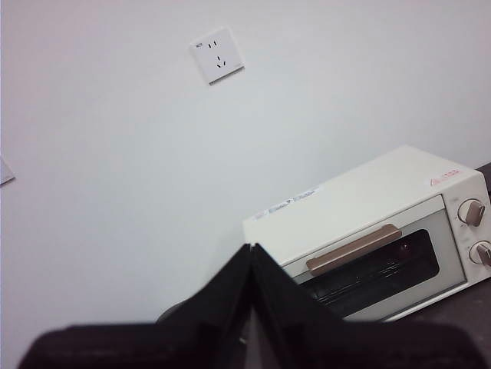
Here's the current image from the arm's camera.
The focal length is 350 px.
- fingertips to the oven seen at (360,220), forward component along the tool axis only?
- 0.354 m
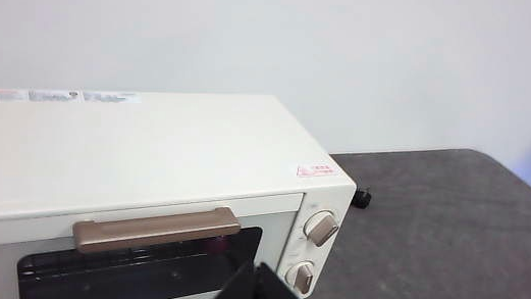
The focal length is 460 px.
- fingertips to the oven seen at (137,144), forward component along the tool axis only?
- 0.332 m
